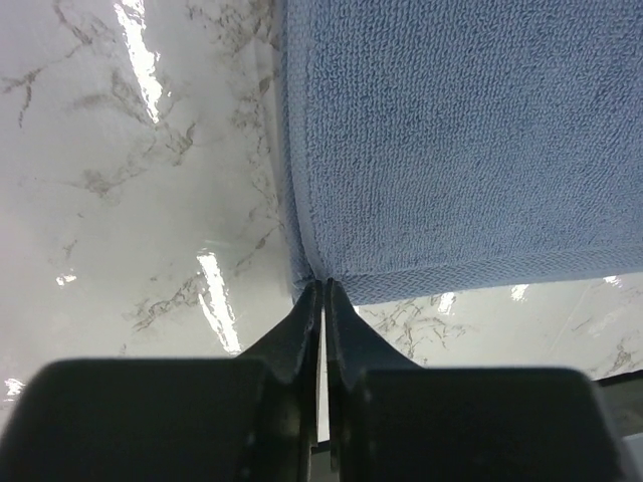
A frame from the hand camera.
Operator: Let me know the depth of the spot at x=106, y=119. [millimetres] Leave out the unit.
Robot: 105
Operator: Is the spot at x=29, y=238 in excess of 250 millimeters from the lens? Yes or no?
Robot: No.
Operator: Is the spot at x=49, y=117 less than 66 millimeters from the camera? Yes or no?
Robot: No.
